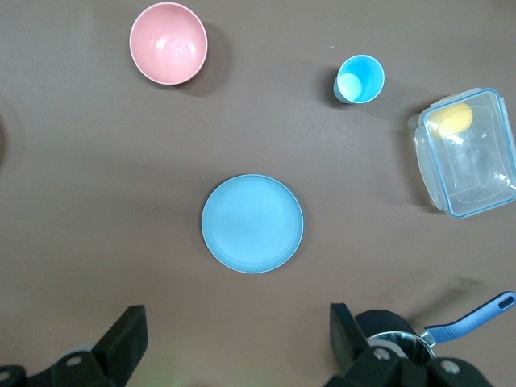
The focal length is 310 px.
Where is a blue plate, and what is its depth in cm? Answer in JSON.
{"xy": [251, 223], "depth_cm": 62.7}
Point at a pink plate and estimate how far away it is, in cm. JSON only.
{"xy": [167, 39], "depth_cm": 56.2}
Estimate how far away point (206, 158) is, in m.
0.61
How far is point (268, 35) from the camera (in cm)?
57.5
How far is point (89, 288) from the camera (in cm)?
66.5
